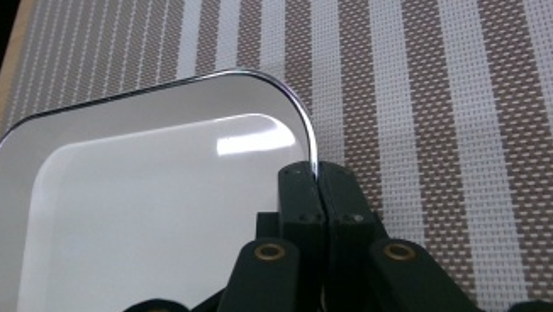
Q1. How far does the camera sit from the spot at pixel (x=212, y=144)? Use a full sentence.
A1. The spot at pixel (x=212, y=144) lies at roughly 12.9 centimetres from the camera.

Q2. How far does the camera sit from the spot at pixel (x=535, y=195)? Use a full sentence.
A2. The spot at pixel (x=535, y=195) lies at roughly 9.3 centimetres from the camera.

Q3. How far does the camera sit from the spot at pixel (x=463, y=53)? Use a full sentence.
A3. The spot at pixel (x=463, y=53) lies at roughly 11.3 centimetres from the camera.

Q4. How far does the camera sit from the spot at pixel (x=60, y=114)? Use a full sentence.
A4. The spot at pixel (x=60, y=114) lies at roughly 15.2 centimetres from the camera.

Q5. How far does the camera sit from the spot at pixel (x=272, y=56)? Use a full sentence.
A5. The spot at pixel (x=272, y=56) lies at roughly 15.0 centimetres from the camera.

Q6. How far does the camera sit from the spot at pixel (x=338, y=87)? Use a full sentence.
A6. The spot at pixel (x=338, y=87) lies at roughly 13.1 centimetres from the camera.

